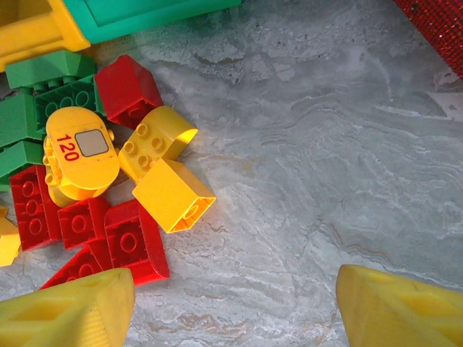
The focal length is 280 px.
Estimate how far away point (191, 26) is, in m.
0.22
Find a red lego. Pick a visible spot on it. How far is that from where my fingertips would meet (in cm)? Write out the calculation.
Where the fingertips would meet: at (235, 280), depth ≈ 9.3 cm
Red lego: at (127, 88), depth ≈ 19.7 cm
Ahead = object depth - fingertip depth = 19.7 - 9.3 = 10.4 cm
Right of the fingertips ≈ -7.4 cm
Down from the fingertips ≈ -9.5 cm
Distance = √(ahead² + right² + down²) = √(10.4² + (-7.4)² + (-9.5)²) = 15.9 cm
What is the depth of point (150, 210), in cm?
18.1
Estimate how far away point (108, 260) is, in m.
0.20
